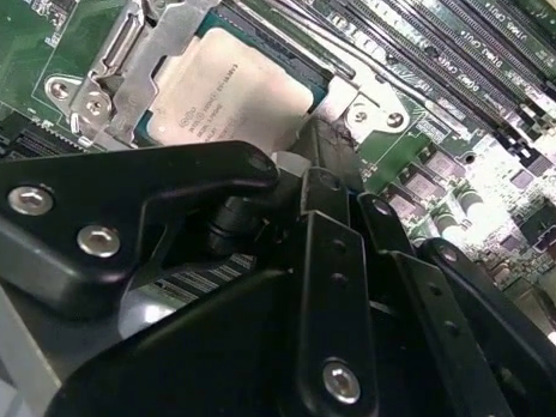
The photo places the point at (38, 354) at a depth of seven centimetres.
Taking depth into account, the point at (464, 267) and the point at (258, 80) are eight centimetres apart.
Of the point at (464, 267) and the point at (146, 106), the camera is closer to the point at (464, 267).
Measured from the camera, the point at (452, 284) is eleven centimetres away.
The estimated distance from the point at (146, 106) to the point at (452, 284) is ten centimetres.
